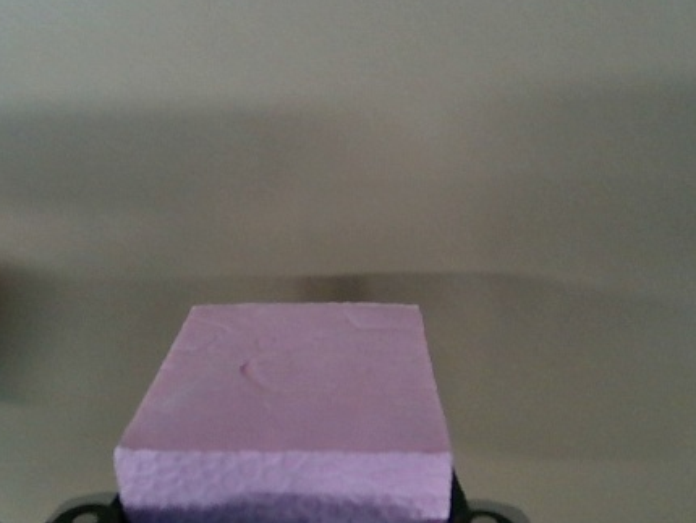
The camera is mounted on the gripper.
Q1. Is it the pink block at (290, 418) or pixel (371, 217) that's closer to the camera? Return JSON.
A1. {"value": "pink block at (290, 418)"}

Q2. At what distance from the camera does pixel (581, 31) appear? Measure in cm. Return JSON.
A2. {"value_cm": 17.9}

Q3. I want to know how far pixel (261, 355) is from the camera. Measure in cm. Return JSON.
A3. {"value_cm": 15.0}

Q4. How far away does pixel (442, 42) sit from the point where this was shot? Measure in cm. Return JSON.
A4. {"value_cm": 18.2}

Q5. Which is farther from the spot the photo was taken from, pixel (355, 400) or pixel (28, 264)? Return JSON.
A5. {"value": "pixel (28, 264)"}

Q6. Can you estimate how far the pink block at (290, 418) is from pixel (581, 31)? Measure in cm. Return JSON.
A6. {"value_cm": 13.6}

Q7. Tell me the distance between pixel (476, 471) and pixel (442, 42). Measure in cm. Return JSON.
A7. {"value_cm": 15.7}

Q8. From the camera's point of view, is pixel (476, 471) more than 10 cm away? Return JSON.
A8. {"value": true}

